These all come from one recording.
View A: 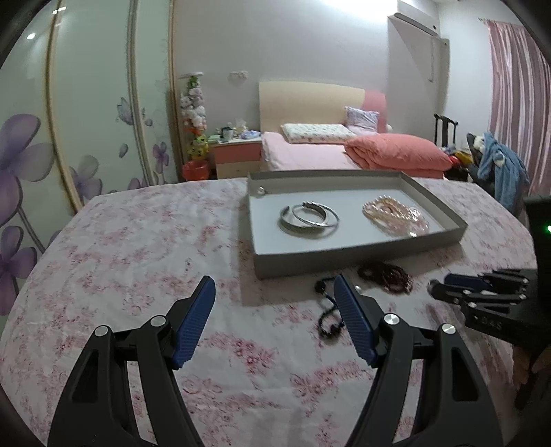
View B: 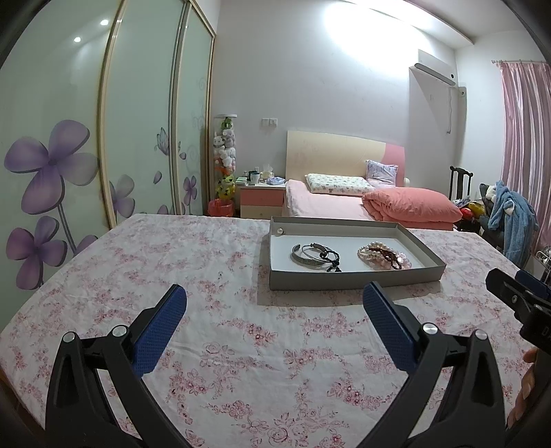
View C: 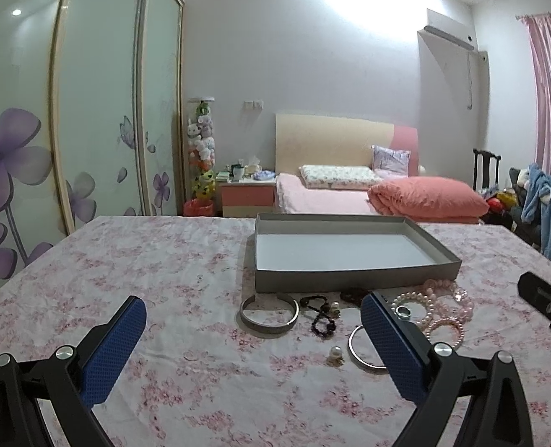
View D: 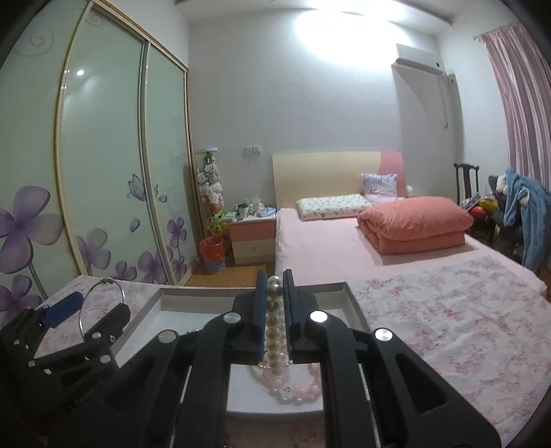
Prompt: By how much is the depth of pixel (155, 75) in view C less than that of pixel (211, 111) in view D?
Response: 51 centimeters

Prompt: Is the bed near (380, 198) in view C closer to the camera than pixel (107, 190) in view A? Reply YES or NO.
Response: NO

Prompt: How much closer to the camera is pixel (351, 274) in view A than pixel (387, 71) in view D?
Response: 157 centimeters

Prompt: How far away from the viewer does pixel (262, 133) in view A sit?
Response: roughly 200 centimeters

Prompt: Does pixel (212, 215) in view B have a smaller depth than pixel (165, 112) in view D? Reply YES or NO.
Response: NO

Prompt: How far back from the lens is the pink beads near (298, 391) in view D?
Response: roughly 16 centimeters

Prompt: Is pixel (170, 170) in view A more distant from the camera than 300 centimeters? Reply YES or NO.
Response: NO

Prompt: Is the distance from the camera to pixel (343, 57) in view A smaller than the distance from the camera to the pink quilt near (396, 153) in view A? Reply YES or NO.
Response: NO

